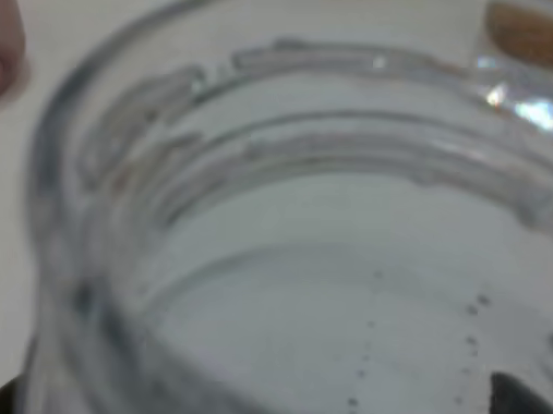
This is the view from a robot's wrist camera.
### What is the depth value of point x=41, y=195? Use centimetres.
about 21.8 cm

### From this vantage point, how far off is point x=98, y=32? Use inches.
about 11.1 in

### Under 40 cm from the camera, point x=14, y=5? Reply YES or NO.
YES

